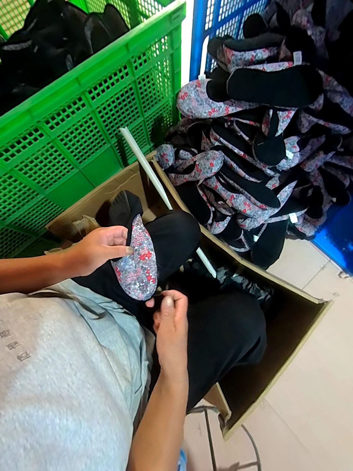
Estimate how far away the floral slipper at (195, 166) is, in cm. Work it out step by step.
Edge pixels: (169, 179), (223, 157)
Physical size across the view ~ 20.1 cm
Size in pixels = sqrt((223 - 169)**2 + (179 - 157)**2) = 58 px
Focal length ~ 190 px
Distance = focal length * physical size / size in pixels = 190 * 20.1 / 58 = 65.8 cm
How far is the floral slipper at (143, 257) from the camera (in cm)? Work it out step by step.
Edge pixels: (121, 191), (140, 301)
Physical size across the view ~ 23.1 cm
Size in pixels = sqrt((140 - 121)**2 + (301 - 191)**2) = 112 px
Distance = focal length * physical size / size in pixels = 190 * 23.1 / 112 = 39.2 cm
